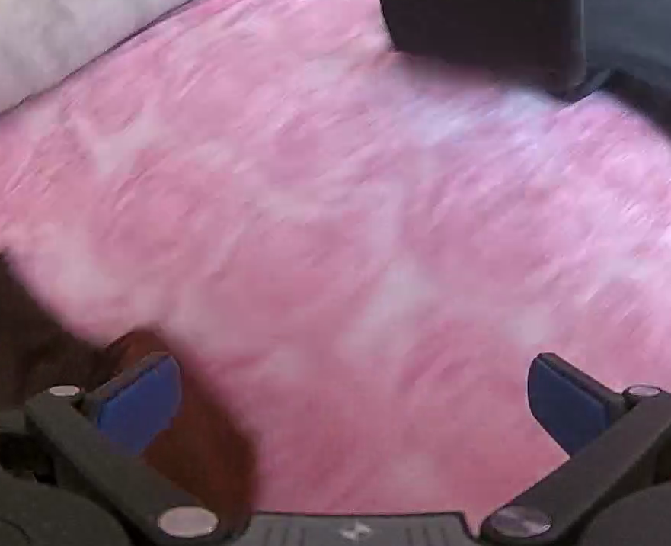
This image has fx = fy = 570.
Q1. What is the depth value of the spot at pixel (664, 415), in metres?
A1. 0.085

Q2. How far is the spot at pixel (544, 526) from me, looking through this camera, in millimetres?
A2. 62

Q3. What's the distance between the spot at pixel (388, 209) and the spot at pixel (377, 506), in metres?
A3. 0.187

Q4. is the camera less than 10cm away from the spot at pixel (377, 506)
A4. No.

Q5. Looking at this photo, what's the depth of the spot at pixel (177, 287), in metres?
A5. 0.379

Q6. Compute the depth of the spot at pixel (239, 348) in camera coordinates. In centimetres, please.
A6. 34.6

